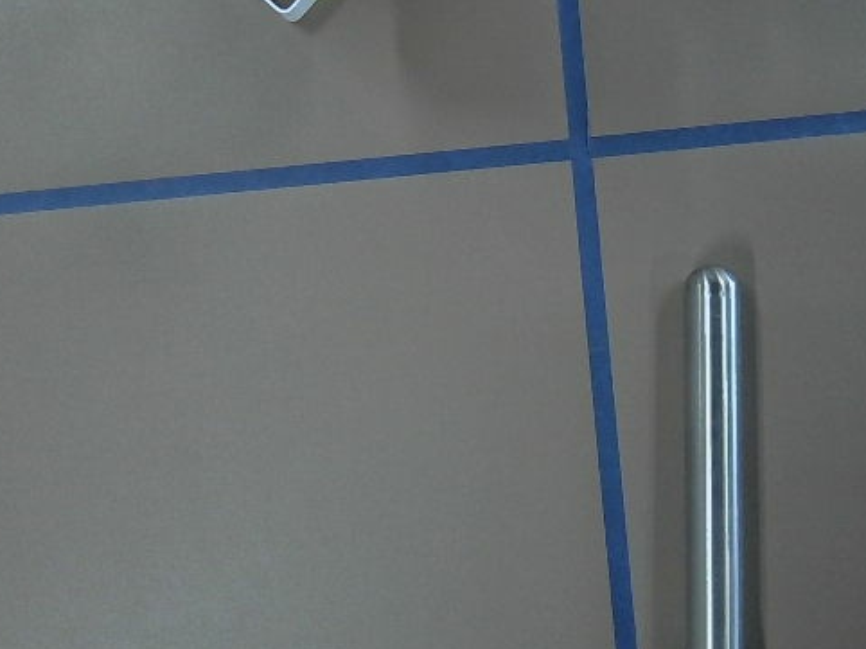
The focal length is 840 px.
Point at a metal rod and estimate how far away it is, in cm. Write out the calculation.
Position in the image: (712, 286)
Edges: (689, 469), (741, 469)
Span in the image = 741 - 689 = 52 px
Real span ~ 2.2 cm
Distance from the camera = focal length * real span / span in the image = 840 * 2.2 / 52 = 35.5 cm
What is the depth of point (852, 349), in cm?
38.1
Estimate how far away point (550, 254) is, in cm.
38.8
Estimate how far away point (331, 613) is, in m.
0.39
